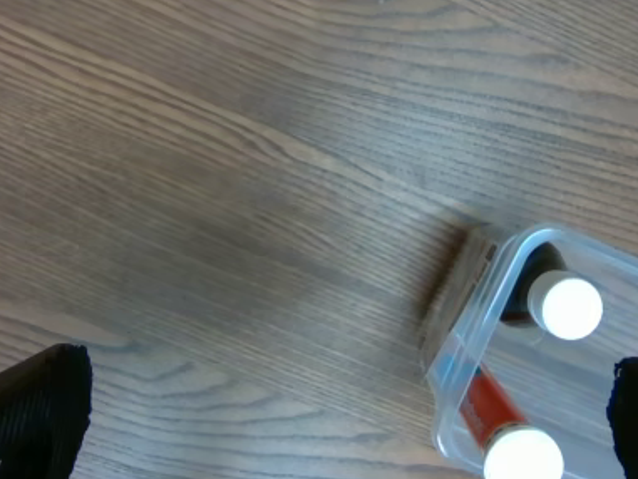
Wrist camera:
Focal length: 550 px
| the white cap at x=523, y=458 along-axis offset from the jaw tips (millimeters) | 86 |
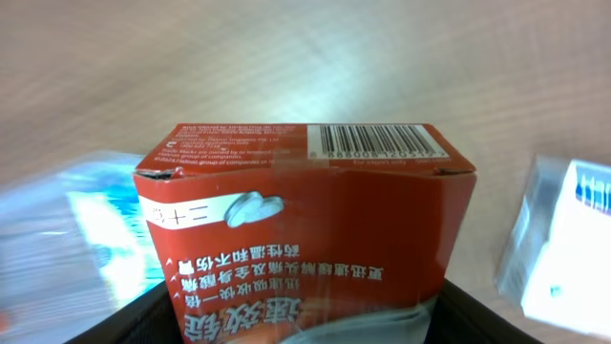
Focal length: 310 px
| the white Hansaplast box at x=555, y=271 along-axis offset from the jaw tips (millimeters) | 102 |
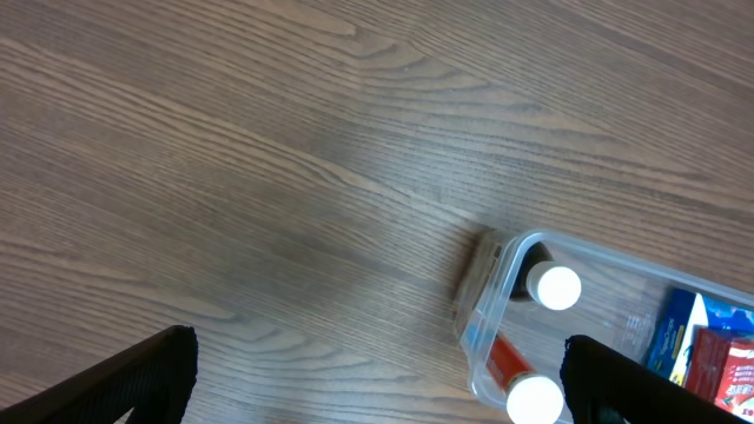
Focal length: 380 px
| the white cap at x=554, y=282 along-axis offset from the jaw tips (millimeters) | 134 |
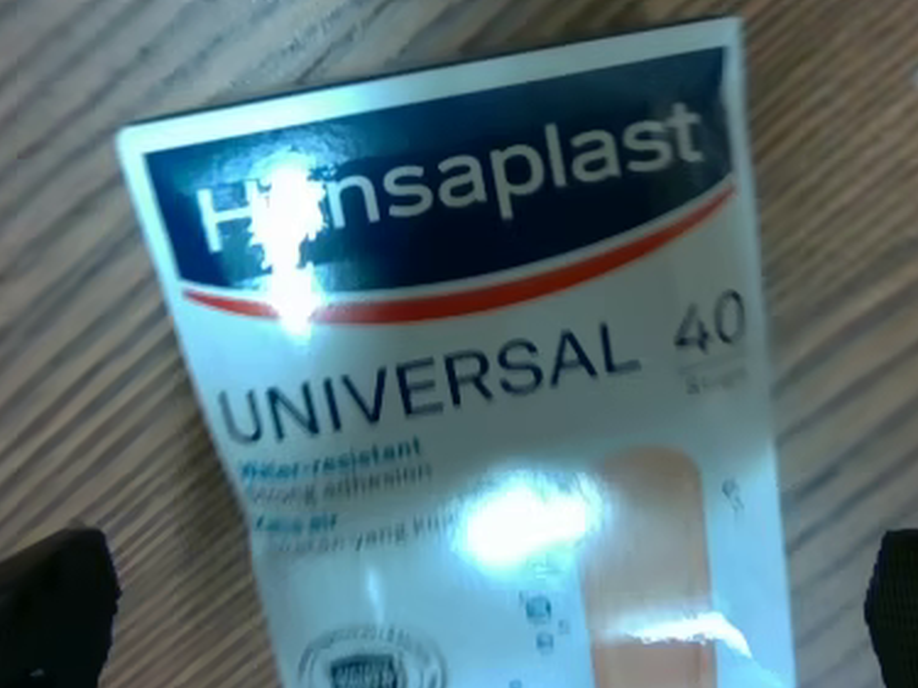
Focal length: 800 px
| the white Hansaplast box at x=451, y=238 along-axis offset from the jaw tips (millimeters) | 21 |
